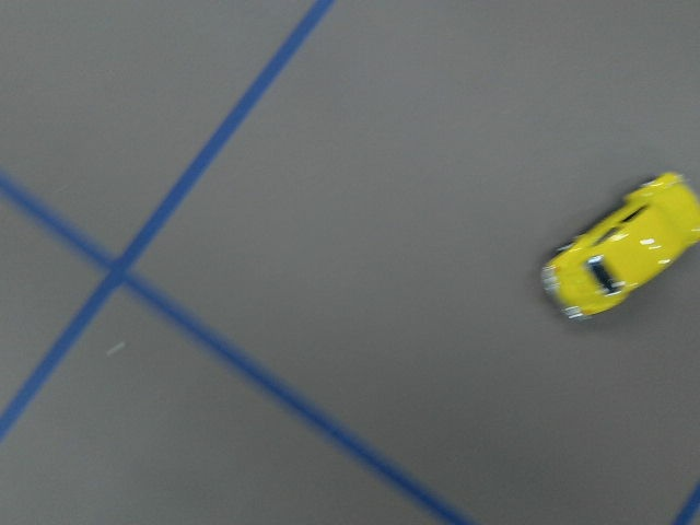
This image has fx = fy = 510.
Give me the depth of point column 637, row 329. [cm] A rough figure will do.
Around 34 cm
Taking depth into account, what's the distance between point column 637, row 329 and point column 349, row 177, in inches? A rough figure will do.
Around 9 in
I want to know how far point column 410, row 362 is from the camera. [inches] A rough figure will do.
Around 13 in
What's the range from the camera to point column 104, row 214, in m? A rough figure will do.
Around 0.32 m
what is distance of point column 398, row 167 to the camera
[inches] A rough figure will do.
Around 13 in
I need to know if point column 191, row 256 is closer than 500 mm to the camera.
Yes
